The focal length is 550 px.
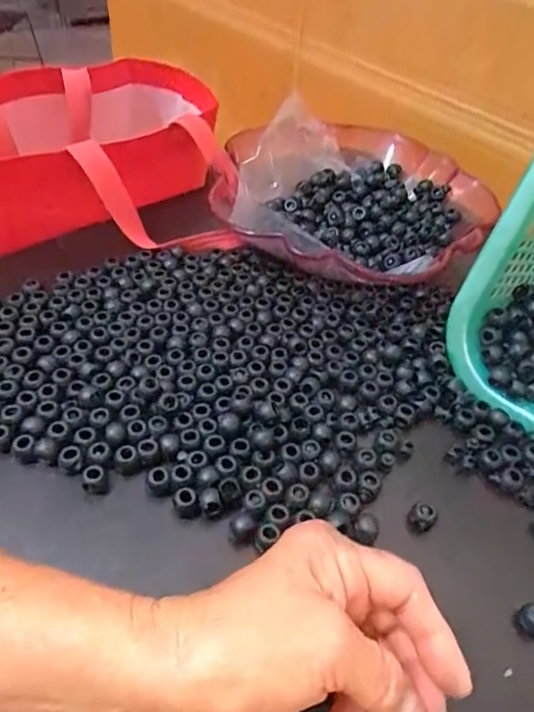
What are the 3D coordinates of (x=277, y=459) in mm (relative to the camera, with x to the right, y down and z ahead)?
(7, 64, 342)

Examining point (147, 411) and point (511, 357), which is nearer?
point (147, 411)

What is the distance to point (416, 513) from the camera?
0.33 metres

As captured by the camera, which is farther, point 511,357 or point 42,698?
point 511,357

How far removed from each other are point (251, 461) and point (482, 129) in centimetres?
46.1

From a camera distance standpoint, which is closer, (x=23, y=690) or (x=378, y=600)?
(x=23, y=690)

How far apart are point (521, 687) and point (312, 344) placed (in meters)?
0.24

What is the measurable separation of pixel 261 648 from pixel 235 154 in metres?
0.43

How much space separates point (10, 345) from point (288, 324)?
19.9cm

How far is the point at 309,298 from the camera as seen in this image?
44.7 centimetres

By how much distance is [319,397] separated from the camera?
0.38 m

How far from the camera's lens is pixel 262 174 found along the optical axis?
1.711 ft

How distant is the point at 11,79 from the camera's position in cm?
49.7

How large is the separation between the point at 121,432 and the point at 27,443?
54mm

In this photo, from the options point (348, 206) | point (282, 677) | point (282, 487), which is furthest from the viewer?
point (348, 206)

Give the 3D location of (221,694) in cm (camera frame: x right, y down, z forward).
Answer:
(-1.7, 12.3, 20.1)

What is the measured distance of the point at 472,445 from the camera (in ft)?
1.21

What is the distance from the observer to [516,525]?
13.44 inches

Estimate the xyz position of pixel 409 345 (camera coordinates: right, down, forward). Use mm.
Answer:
(106, -8, 410)

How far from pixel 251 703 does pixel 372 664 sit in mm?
49

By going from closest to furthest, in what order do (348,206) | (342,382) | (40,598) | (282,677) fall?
(282,677)
(40,598)
(342,382)
(348,206)

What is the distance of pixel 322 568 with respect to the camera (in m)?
0.23

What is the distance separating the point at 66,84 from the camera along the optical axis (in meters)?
0.53
